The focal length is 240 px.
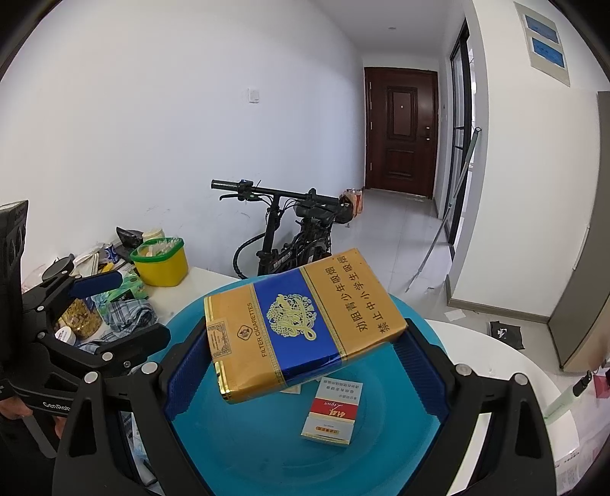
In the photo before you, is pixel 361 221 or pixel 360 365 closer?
pixel 360 365

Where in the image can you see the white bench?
(496, 355)

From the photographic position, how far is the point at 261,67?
3.376ft

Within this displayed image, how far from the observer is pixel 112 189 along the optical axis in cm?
56.4

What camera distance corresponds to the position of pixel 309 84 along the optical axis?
1542mm

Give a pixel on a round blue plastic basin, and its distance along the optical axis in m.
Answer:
(236, 450), 0.199 m

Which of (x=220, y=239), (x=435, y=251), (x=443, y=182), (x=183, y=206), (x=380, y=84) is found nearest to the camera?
(x=183, y=206)

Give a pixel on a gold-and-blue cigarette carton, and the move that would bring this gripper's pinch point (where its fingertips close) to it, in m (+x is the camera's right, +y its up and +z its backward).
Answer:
(301, 324), offset (-0.002, 0.006, 0.029)

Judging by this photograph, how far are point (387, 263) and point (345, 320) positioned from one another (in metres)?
1.979

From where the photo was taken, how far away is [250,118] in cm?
110.6

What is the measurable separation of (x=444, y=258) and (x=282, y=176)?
163.8cm

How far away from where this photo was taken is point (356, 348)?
0.301ft

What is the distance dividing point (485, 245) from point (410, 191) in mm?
2768

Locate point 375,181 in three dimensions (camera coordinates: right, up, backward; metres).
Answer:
(1.237, 1.266, -3.782)

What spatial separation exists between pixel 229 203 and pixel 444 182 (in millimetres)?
2741

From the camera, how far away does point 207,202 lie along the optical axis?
1009 millimetres

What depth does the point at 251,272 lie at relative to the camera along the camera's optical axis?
1421mm

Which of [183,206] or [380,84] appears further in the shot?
[380,84]

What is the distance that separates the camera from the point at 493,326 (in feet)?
3.634

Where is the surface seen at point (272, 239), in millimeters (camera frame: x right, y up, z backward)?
(-128, 64, -930)
